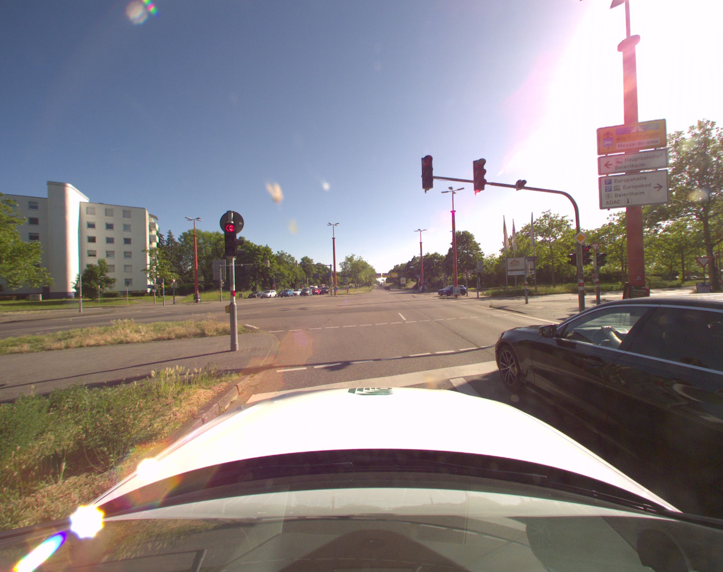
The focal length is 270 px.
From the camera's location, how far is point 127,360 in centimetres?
618

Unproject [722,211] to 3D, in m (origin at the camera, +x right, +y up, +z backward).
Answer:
(27.60, 5.54, -20.99)

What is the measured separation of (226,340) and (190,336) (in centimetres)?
188

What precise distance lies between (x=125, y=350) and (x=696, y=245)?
1493 inches

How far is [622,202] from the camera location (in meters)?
9.55

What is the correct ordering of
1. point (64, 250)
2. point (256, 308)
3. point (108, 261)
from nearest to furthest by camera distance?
1. point (256, 308)
2. point (64, 250)
3. point (108, 261)

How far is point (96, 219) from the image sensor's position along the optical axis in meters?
53.2

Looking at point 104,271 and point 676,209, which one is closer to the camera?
point 676,209

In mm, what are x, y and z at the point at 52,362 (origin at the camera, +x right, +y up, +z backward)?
(-7293, -1779, -6284)

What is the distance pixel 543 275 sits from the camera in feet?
231

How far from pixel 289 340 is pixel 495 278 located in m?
67.1

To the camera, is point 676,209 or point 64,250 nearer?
point 676,209

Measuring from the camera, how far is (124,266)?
2177 inches

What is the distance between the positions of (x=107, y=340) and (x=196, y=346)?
3496 millimetres

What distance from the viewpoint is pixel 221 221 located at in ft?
22.8

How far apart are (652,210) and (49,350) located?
39382 mm

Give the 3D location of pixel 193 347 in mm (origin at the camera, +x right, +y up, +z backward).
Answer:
(-4688, -1685, -7324)

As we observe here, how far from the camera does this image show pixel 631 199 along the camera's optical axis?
9.50m

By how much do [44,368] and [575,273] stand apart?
89.6 m

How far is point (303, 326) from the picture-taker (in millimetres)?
10976

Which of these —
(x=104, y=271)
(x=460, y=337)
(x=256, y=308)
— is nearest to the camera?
(x=460, y=337)

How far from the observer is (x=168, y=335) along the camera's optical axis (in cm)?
903

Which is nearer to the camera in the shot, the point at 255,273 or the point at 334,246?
the point at 334,246
